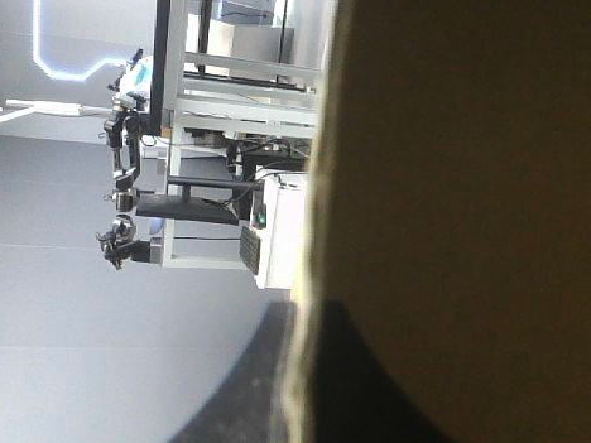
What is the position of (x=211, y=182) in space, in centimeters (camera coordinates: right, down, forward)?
(-36.7, -17.2, 272.9)

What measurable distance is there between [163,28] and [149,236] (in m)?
1.219

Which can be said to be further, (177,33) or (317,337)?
(177,33)

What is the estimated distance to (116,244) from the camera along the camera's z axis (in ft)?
9.875

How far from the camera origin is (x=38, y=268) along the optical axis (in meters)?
3.801

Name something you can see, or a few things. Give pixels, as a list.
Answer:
- box (510, 160)

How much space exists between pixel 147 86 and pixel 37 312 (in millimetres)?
1672

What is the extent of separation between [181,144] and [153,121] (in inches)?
13.16

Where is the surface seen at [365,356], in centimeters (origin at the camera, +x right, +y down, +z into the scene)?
(1.0, 2.0, 9.5)

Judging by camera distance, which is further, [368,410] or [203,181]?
[203,181]

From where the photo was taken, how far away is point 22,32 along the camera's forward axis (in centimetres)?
505.2

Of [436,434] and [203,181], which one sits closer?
[436,434]

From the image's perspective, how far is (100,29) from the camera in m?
5.053

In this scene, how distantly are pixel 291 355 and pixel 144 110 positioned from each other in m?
2.627

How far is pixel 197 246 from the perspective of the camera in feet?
10.604

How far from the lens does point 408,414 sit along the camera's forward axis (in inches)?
3.14

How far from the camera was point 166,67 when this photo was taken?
2.275m

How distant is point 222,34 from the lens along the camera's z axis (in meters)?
4.615
